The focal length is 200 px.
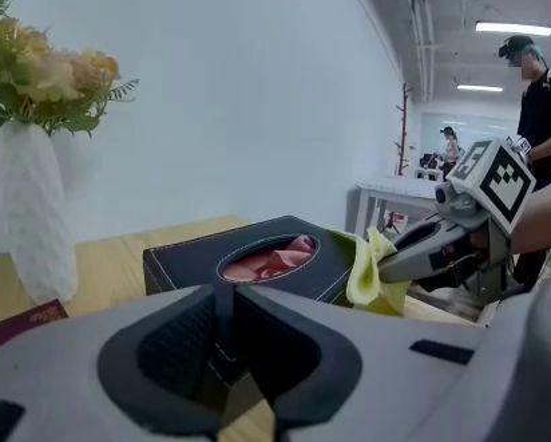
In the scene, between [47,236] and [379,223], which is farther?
[379,223]

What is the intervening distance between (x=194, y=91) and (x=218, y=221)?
30.8 centimetres

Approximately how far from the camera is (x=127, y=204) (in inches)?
12.41

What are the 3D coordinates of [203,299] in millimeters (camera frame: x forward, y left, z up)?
(93, 33, -39)

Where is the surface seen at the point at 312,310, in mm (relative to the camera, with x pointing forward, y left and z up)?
(87, -16, -38)

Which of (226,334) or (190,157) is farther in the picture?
(190,157)

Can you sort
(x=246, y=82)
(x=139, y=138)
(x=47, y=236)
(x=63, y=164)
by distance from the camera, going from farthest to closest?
(x=246, y=82), (x=139, y=138), (x=63, y=164), (x=47, y=236)

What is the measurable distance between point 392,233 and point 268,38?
2.346m

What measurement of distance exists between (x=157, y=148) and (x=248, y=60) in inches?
13.70

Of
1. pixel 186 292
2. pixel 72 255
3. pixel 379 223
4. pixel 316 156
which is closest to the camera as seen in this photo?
pixel 186 292

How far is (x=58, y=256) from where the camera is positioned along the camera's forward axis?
133 mm

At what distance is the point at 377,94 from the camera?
1387 millimetres

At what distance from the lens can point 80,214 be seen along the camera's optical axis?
250 mm

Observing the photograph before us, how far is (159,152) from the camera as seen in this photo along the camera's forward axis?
1.106 feet

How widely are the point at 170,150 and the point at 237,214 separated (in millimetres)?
259

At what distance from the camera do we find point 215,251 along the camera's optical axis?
0.513ft

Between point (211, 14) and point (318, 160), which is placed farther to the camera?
point (318, 160)

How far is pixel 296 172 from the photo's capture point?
726mm

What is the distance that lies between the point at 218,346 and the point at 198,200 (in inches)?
15.30

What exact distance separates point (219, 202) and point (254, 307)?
1.415 feet

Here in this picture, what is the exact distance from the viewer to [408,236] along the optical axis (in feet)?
0.812

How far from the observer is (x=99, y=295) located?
186 mm

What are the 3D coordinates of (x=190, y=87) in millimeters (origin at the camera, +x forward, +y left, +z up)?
(342, 171, 282)
